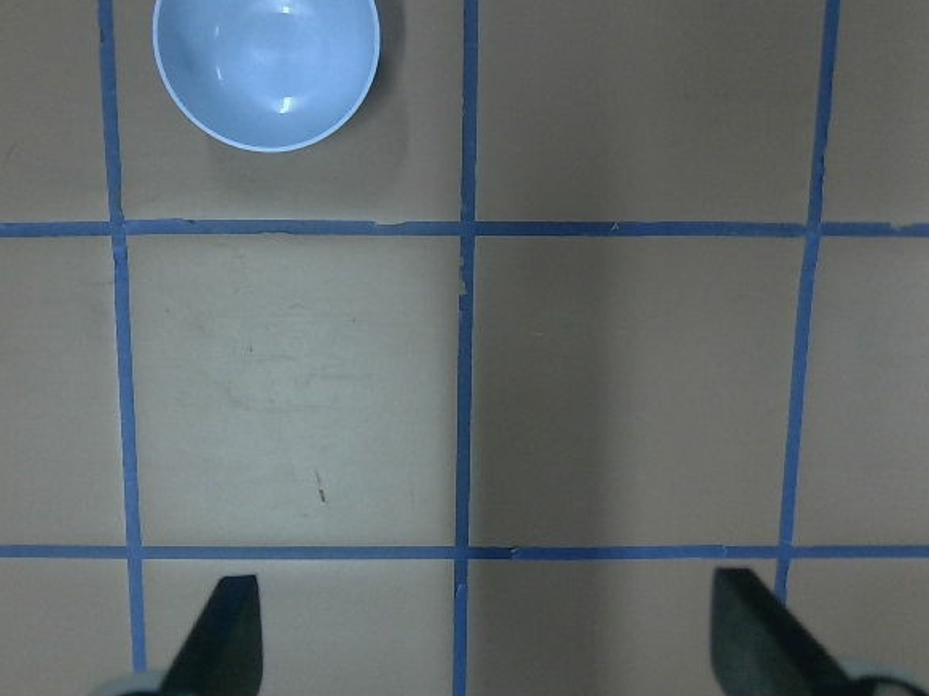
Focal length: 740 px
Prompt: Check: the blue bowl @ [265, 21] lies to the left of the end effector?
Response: Yes

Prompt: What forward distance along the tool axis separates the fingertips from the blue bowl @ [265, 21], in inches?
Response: About 13.6 in

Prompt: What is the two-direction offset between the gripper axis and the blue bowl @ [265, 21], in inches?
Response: 4.6 in left, 8.5 in up

